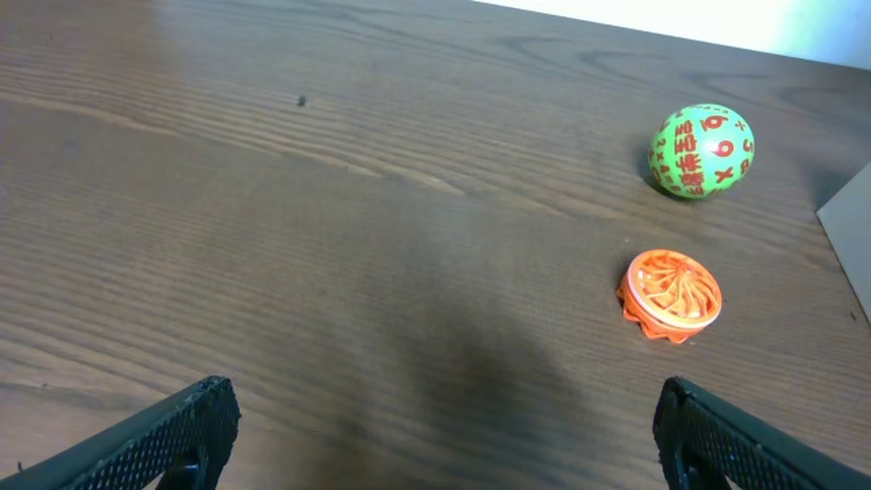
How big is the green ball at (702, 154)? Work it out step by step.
Physical span ≈ 6.2 cm
Opposite edges: (687, 107), (715, 192)
Apparent span = √((715 − 687)² + (192 − 107)²) = 89 px
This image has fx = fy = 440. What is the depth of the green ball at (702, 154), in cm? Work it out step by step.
Distance = focal length × physical span ÷ apparent span = 440 × 6.2 ÷ 89 = 30.7 cm
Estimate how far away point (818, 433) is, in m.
0.223
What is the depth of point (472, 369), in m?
0.230
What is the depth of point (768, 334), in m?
0.260
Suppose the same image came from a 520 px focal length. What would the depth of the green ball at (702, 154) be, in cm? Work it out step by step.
Distance = focal length × physical span ÷ apparent span = 520 × 6.2 ÷ 89 = 36.2 cm
